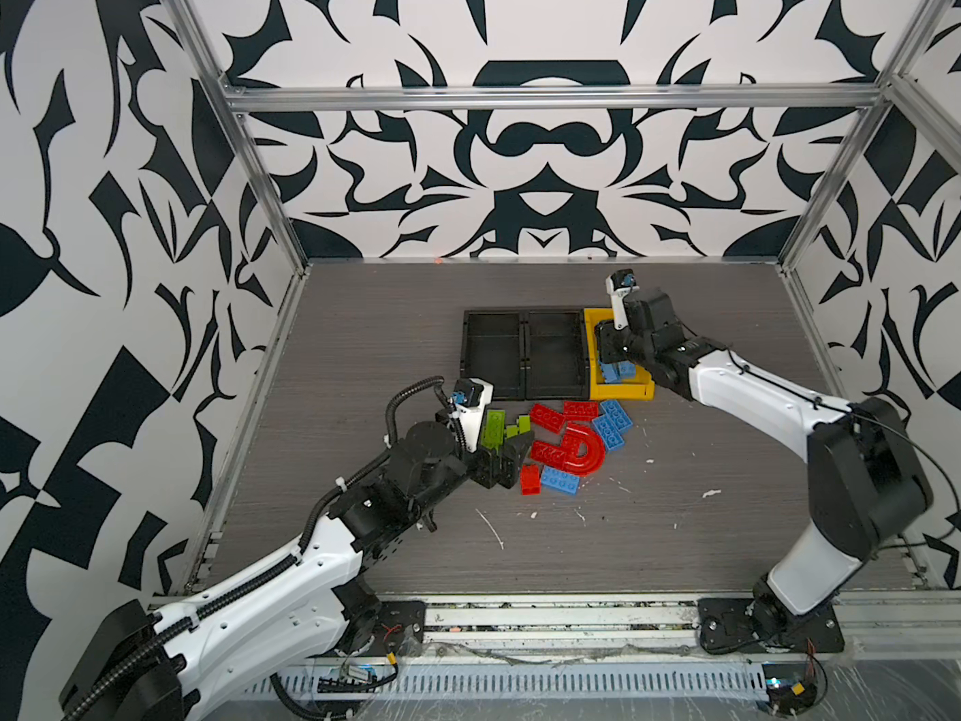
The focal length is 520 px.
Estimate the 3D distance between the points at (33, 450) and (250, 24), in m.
0.706
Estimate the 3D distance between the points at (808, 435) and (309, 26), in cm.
94.8
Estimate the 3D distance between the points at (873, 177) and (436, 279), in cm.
93.6
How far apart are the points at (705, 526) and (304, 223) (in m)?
1.051
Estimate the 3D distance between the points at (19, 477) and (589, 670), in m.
0.743
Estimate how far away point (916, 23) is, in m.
0.854
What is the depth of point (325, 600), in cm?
62.9
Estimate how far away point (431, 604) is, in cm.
78.2
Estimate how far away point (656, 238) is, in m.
1.249
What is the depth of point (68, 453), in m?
0.626
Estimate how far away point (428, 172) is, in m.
1.099
